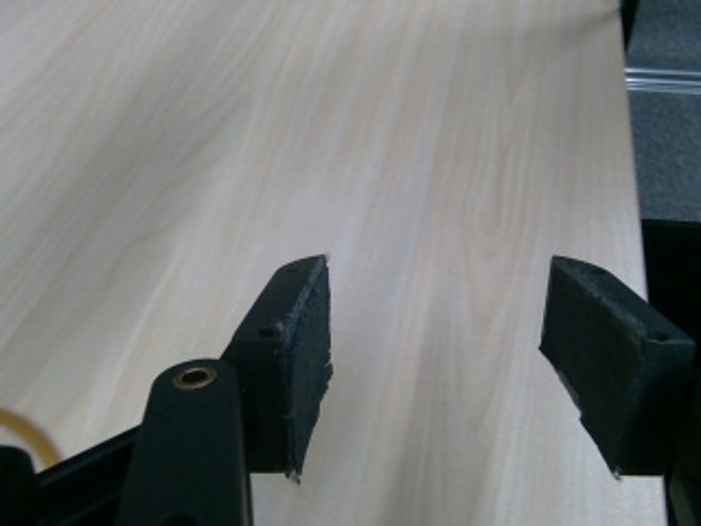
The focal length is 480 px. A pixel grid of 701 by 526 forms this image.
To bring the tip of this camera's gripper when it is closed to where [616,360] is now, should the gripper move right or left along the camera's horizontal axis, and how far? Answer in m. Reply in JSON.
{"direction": "right", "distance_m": 0.022}

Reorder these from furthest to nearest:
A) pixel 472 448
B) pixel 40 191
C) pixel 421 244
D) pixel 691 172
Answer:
1. pixel 691 172
2. pixel 40 191
3. pixel 421 244
4. pixel 472 448

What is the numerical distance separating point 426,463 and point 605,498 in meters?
0.07

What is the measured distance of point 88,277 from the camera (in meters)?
0.26

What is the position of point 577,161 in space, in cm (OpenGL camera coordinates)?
(12.3, 5.5, -24.7)

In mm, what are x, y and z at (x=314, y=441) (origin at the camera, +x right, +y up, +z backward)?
(-14, -71, -192)

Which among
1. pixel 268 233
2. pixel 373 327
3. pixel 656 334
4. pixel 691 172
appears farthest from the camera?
pixel 691 172

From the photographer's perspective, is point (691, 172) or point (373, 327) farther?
point (691, 172)

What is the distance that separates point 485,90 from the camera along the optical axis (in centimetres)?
29.0

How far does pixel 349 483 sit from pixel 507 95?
9.26 inches

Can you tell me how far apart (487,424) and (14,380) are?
21.3 centimetres

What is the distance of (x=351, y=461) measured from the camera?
7.30 inches

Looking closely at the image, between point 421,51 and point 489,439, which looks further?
point 421,51

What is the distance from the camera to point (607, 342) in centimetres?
7.5

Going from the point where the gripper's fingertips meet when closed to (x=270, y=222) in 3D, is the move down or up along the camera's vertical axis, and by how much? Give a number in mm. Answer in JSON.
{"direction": "up", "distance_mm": 29}

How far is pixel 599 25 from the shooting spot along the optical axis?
30.8 centimetres

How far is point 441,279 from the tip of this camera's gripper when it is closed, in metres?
0.11

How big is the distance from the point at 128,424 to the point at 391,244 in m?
0.14

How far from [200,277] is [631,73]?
1333 mm

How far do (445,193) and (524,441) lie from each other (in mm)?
129

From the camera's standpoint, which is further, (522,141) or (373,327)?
(522,141)

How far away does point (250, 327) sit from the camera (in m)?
0.08

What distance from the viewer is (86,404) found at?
0.718 ft

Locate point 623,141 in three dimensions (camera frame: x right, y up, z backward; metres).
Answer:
(0.151, 0.068, -0.250)

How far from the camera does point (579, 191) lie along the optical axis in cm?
23.6

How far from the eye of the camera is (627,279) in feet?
0.67

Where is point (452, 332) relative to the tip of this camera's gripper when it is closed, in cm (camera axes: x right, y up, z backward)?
(2.4, -2.3, -9.5)
